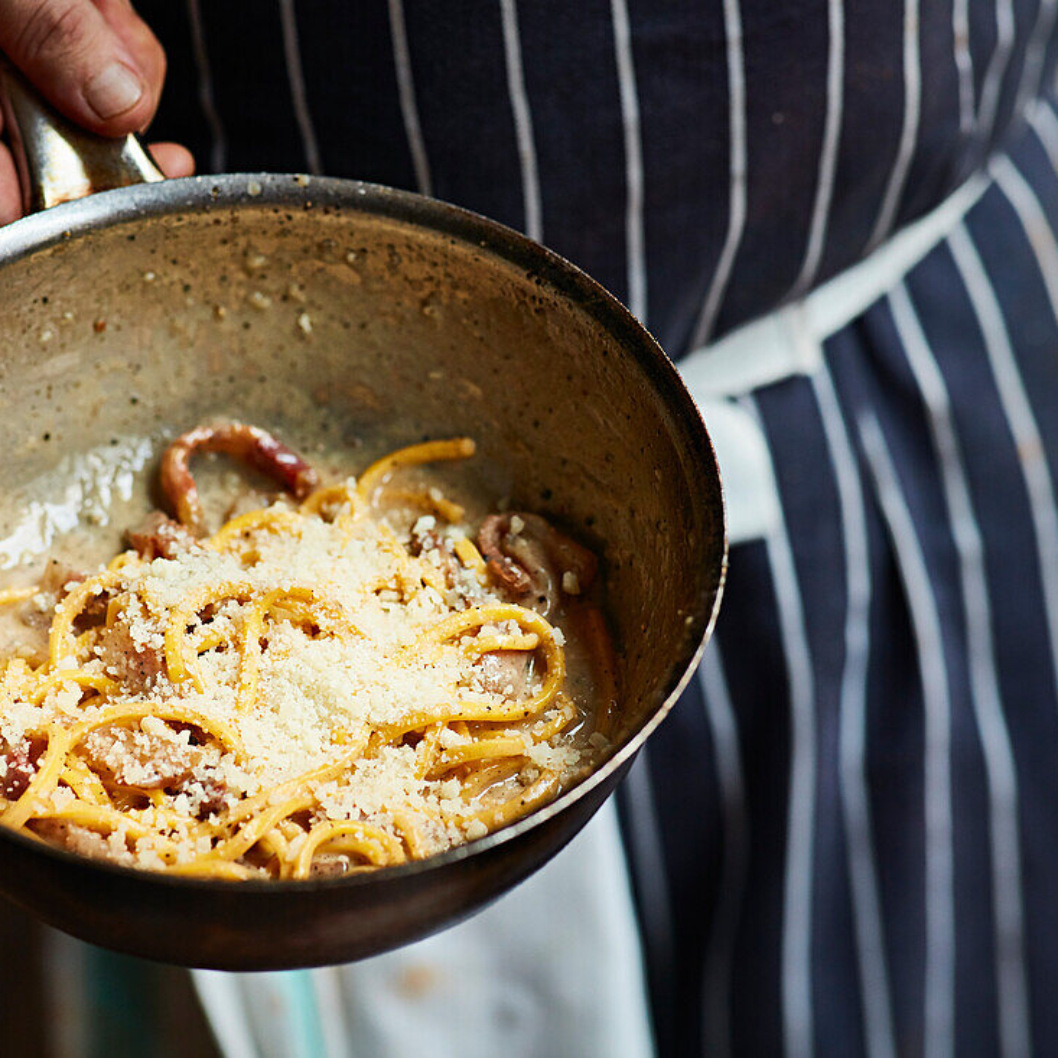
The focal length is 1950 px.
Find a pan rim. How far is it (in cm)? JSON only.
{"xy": [237, 198], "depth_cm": 46.7}
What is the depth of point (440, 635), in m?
0.459
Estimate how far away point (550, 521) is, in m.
0.498
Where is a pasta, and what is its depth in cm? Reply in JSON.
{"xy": [274, 679], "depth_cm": 44.6}
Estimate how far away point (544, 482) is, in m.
0.496
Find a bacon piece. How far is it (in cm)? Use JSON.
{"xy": [240, 451], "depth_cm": 50.3}
